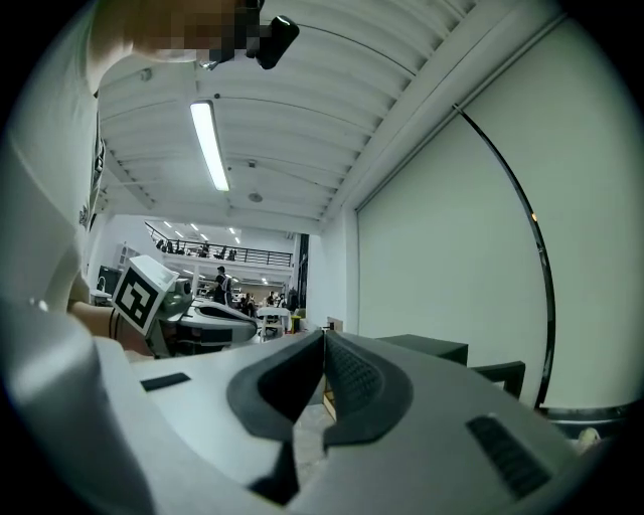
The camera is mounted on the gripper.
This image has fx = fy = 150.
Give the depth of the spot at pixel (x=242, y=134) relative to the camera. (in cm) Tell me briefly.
The z-distance from the camera to the spot at pixel (x=242, y=134) is 134.9 cm.

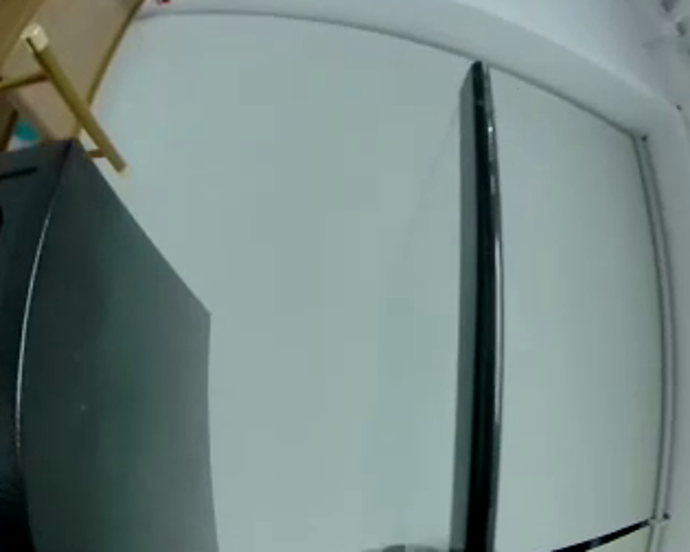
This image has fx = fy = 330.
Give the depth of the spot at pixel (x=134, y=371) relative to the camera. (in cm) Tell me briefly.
The z-distance from the camera to the spot at pixel (x=134, y=371) is 25.7 cm.

